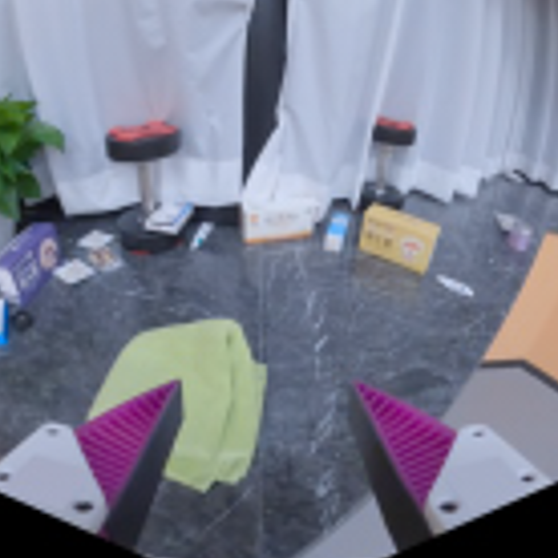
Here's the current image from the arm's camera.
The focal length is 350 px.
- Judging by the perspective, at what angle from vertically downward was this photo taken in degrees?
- approximately 53°
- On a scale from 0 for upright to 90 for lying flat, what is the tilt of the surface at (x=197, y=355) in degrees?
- approximately 33°
